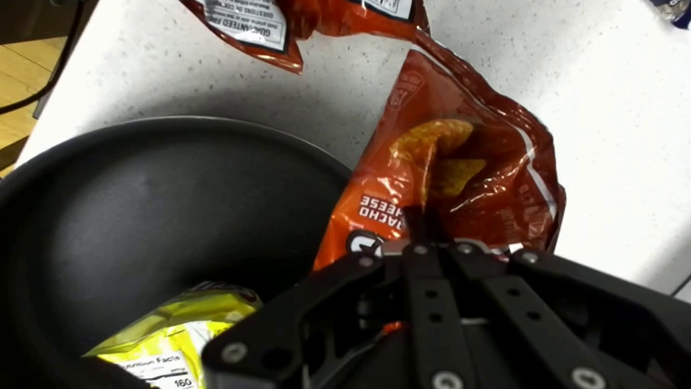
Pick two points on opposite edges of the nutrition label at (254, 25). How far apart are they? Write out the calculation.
Physical size ≈ 3.7 cm
Endpoints: (211, 25), (286, 25)
Size in the image = 286 - 211 = 75 px
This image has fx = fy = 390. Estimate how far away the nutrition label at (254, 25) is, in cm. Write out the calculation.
Distance = focal length × physical size / size in the image = 390 × 3.7 / 75 = 19.2 cm
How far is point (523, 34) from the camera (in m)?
0.30
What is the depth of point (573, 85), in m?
0.33
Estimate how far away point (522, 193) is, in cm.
15.4
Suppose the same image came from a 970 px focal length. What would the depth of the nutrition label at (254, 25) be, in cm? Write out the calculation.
Distance = focal length × physical size / size in the image = 970 × 3.7 / 75 = 47.9 cm
